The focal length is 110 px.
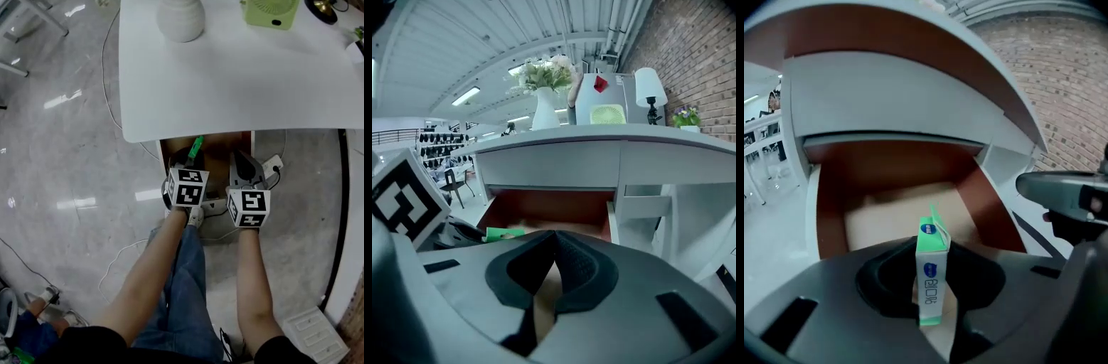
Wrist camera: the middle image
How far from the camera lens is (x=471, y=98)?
2557mm

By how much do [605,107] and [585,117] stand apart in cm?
71.6

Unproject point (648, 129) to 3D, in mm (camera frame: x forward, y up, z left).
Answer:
(100, 65, -118)

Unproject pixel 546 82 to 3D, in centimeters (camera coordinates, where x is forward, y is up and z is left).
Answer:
(28.8, 34.0, 2.6)

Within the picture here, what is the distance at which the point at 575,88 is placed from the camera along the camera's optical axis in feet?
2.807

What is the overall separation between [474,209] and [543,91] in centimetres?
195.9

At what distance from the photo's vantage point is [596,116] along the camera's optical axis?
1.146 ft

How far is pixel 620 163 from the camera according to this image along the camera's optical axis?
0.171 m

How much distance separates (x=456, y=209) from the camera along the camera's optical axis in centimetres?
149.3

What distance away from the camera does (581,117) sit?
0.962 m

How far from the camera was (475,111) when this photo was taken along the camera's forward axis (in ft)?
12.135

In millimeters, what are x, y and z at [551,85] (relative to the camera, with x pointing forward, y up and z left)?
(303, 342, 7)

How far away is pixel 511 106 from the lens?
12.648ft

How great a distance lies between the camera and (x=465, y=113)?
3578 mm

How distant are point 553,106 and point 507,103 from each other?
15.856 feet

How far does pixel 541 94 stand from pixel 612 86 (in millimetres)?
1021
